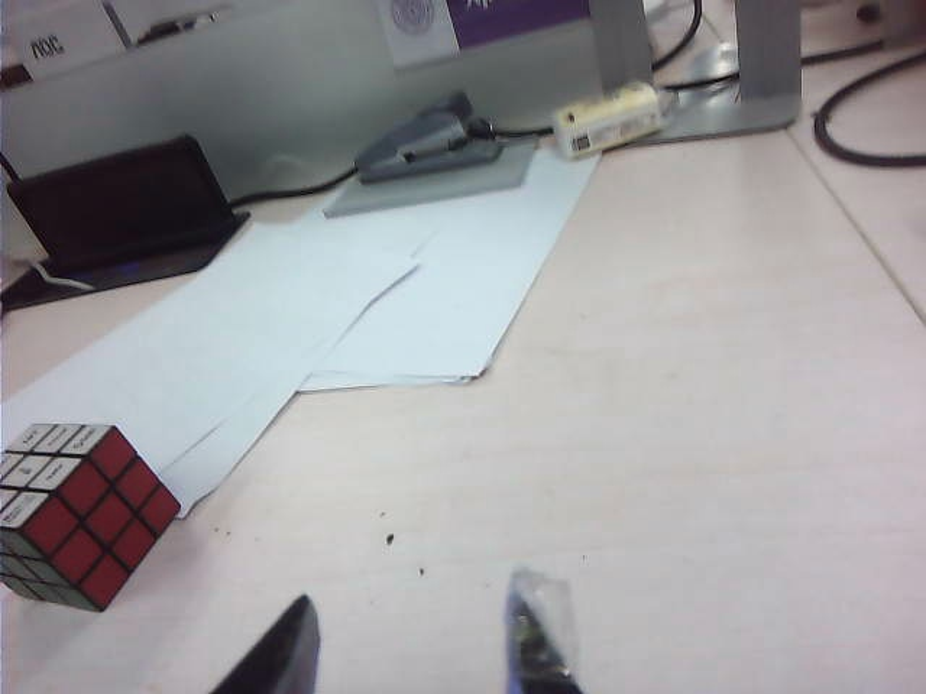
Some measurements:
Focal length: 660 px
Given the gripper's current pointing direction, how far ahead of the fingertips is the cube? -> Close to 135 millimetres.
Q: lateral offset of the cube from the end effector's fingertips. -> About 156 millimetres left, I think.
